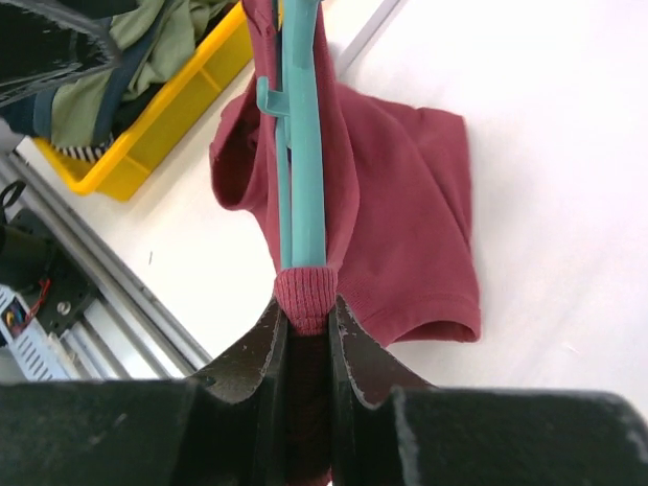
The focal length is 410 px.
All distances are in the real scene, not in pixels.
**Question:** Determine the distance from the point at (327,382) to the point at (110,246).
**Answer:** about 16.6in

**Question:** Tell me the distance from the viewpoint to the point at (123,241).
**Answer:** about 17.8in

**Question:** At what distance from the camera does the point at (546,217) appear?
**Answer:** about 11.9in

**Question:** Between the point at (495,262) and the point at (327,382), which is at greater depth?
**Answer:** the point at (495,262)

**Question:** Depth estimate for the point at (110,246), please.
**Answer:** about 18.0in

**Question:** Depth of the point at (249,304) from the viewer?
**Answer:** about 14.5in

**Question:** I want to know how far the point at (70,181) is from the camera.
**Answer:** about 16.6in

